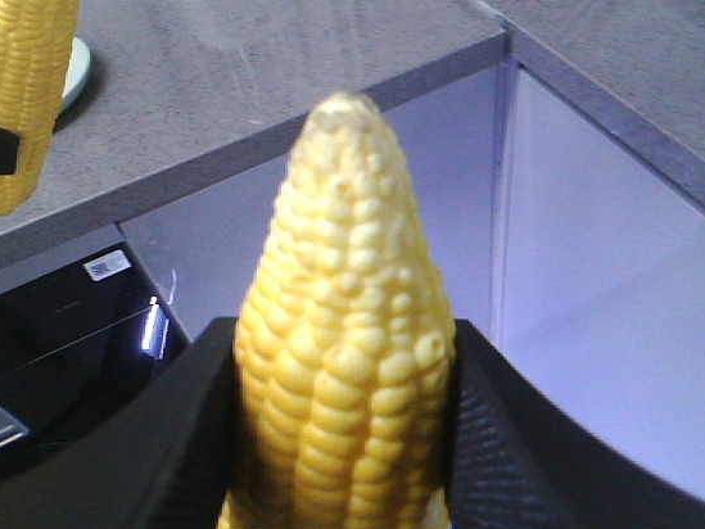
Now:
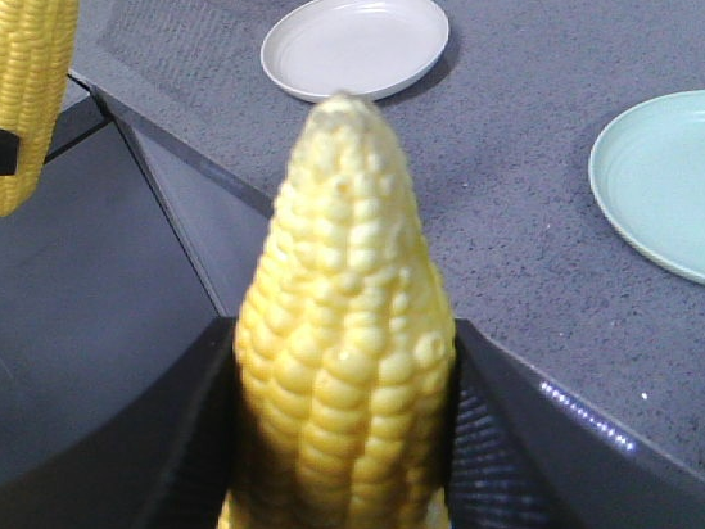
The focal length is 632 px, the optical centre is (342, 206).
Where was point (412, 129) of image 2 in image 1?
[410, 127]
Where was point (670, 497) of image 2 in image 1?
on the gripper
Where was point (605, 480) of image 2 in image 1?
on the gripper
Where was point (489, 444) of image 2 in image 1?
on the gripper
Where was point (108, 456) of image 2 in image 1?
on the gripper
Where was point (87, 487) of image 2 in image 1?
on the gripper
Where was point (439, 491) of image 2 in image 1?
on the gripper
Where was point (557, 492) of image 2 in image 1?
on the gripper
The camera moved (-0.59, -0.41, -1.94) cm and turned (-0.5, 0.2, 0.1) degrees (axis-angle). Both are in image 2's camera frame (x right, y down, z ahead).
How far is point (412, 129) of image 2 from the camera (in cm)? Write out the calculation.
Match in image 1: (410, 127)
Lens distortion: small
With the camera's turn undone = (410, 127) rotated by (0.5, -0.2, -0.1) degrees = (408, 121)
Parallax in y = 121 − 129 = -8 px, too small to triangulate
Depth ≈ 61.7 cm
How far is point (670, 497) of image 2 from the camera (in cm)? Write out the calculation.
Match in image 1: it moves with the camera, so can't triangulate
Depth ≈ 6.6 cm
